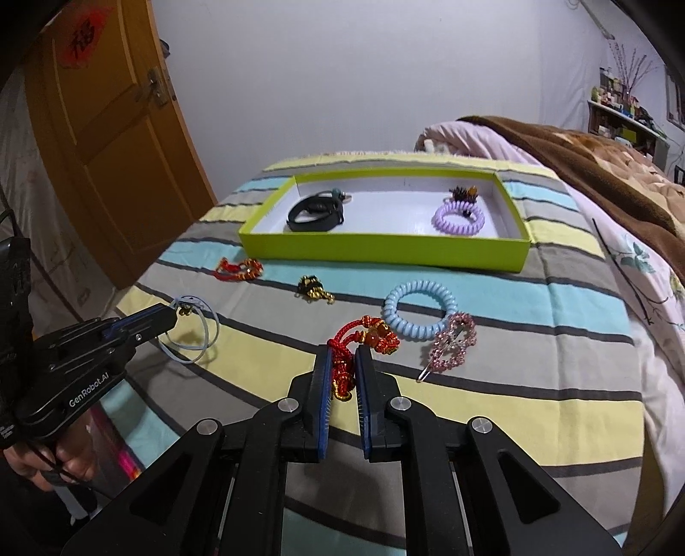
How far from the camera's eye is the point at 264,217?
0.298 metres

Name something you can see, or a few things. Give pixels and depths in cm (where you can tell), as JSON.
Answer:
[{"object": "red knotted bracelet", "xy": [364, 338]}, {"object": "small dark charm", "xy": [463, 194], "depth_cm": 26.0}, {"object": "black fitness band", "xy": [317, 213]}, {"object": "black-and-gold charm", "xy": [315, 288], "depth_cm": 21.6}, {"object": "pink beaded hair clip", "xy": [454, 342], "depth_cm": 15.8}, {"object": "lime-green box", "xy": [385, 252], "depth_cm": 22.0}]

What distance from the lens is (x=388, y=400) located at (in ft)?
0.255

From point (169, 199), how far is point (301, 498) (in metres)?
1.233

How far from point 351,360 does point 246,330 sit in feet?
0.401

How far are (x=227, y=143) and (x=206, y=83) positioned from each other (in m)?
0.365

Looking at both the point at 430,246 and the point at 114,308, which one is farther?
the point at 114,308

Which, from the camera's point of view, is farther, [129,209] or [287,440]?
[129,209]

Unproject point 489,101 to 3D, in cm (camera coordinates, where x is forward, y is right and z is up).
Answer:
(104.9, 85.6, 106.9)

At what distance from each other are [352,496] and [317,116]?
1.368 m

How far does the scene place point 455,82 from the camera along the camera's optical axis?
98.3 cm

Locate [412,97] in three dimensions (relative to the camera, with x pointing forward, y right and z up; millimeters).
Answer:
(1049, 365, 965)

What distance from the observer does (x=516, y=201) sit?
0.269m

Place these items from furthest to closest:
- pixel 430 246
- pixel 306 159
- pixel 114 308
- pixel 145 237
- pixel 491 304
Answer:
pixel 145 237, pixel 306 159, pixel 114 308, pixel 430 246, pixel 491 304

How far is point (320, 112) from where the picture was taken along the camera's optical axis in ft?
3.531

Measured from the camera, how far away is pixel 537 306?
0.165 meters

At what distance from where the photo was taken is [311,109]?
105.7 cm

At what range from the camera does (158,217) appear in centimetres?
100.4
